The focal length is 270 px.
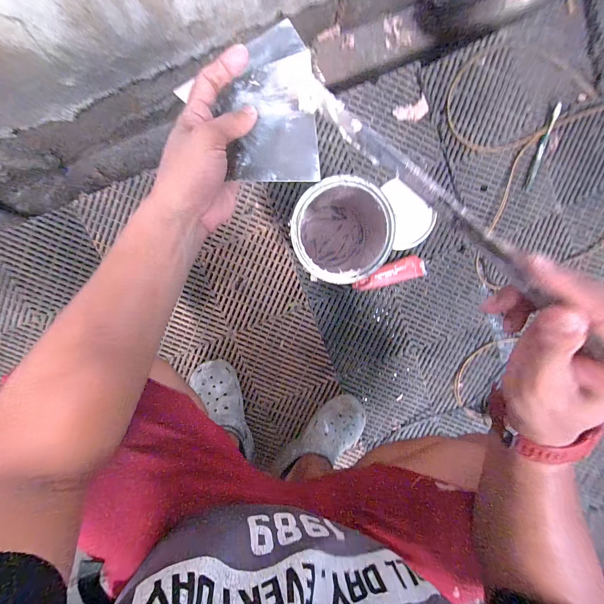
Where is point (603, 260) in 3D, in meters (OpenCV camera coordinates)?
(0.717, -0.098, 0.651)

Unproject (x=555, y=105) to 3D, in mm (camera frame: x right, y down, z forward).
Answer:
(535, -415, 578)

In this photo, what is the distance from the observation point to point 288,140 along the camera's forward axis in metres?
0.260

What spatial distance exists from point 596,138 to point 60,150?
50.67 inches

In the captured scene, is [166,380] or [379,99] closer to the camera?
[166,380]

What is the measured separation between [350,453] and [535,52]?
3.270 feet

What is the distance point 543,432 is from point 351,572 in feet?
0.679

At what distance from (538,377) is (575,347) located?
2.8cm

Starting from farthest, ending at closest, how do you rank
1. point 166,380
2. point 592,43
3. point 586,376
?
1. point 592,43
2. point 166,380
3. point 586,376

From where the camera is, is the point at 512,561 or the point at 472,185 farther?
the point at 472,185

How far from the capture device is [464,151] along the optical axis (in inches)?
23.69

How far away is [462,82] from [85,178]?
0.994 meters

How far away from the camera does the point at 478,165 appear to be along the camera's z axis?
23.96 inches

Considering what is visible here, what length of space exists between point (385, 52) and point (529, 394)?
0.848 meters

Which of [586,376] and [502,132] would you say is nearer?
[586,376]

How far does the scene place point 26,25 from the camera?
1.318ft

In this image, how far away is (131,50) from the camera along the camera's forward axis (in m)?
0.512

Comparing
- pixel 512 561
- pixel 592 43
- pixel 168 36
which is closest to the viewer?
pixel 512 561

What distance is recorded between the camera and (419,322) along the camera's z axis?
674mm

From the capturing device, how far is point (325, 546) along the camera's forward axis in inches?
10.45

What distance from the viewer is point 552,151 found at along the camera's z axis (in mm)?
603

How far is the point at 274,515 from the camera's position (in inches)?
11.60

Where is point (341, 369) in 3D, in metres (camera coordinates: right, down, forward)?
(0.100, 0.169, 0.688)
